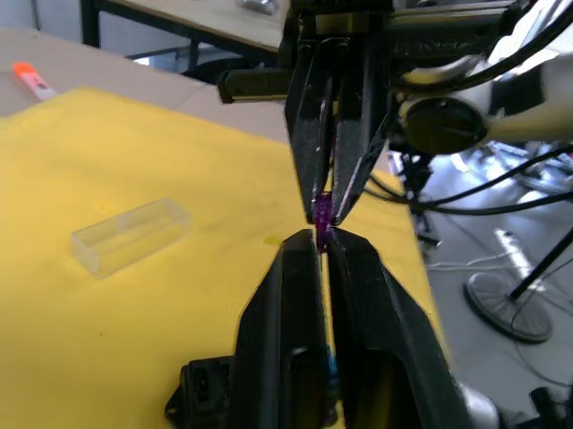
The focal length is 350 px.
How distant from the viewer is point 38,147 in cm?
38.3

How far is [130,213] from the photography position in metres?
0.326

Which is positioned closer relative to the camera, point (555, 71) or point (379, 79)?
point (379, 79)

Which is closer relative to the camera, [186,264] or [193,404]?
[193,404]

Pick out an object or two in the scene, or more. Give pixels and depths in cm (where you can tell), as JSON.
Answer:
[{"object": "tiny purple fuse", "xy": [321, 210], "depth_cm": 10.2}, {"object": "clear cover", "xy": [131, 236]}]

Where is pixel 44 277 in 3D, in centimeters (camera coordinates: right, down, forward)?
(-17.8, 4.8, 25.5)

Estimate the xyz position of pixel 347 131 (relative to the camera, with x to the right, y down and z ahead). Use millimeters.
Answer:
(17, -23, 98)

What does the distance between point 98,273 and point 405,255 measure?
0.298 m

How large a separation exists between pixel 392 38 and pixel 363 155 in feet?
0.184

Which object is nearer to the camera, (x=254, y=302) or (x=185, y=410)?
(x=254, y=302)

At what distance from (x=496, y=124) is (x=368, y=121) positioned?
0.778 feet

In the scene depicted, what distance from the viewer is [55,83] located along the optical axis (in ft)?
1.785

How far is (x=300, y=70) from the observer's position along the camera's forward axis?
0.124 meters

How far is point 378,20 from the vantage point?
0.123 m

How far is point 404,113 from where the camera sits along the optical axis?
0.929ft

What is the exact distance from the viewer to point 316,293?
0.225 ft

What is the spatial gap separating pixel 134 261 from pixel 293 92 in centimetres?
22.5

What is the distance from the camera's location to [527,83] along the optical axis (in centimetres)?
26.9
